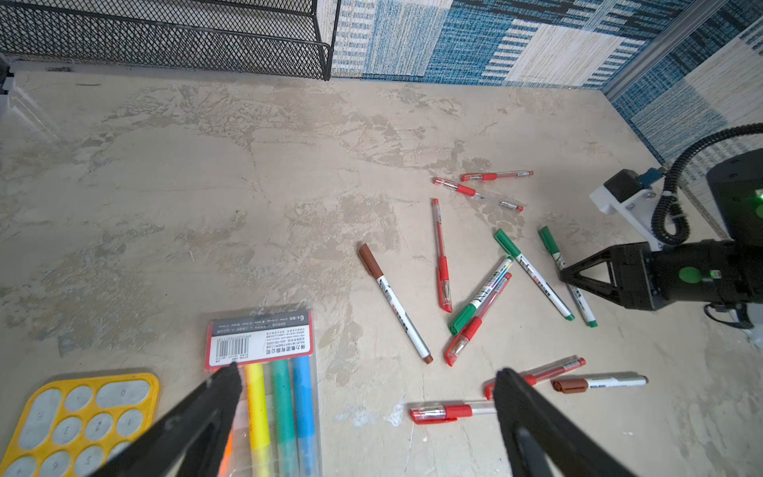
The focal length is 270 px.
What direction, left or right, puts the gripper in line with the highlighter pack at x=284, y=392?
Left.
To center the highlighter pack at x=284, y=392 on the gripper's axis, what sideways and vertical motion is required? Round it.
7 centimeters left, 14 centimeters down.
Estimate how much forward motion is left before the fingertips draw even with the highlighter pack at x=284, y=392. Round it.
About 9 centimeters.
